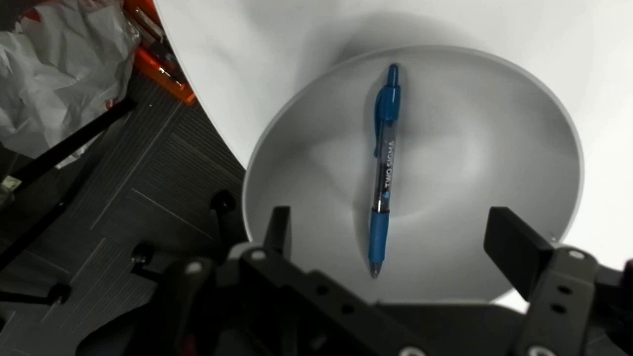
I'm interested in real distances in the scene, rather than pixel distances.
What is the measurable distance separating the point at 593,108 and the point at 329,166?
0.178 metres

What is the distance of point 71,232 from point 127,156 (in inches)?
14.62

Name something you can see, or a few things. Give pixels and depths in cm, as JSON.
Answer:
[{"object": "pale plastic bag", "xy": [64, 77], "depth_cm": 68.9}, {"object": "white bowl", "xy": [499, 128], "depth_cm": 22.0}, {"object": "marker", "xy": [384, 170], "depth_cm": 24.1}]

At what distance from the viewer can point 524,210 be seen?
22.4 centimetres

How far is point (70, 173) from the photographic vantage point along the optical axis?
3.437 ft

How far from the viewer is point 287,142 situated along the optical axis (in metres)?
0.198

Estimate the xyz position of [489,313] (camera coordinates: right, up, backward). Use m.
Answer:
(0.043, -0.034, -0.092)

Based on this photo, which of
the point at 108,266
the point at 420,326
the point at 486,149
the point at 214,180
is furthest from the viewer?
the point at 108,266

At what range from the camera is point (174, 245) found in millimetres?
1170

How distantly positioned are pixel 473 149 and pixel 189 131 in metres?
0.871

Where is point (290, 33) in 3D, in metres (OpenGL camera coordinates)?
(-0.017, 0.084, -0.209)

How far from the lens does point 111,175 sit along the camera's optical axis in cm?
104.6

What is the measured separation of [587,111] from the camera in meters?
0.240

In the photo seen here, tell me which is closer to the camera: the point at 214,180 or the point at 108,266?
the point at 214,180

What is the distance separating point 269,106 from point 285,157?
0.044 meters

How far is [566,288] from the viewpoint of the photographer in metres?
0.092

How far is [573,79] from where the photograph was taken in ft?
0.750

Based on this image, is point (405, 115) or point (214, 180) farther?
point (214, 180)
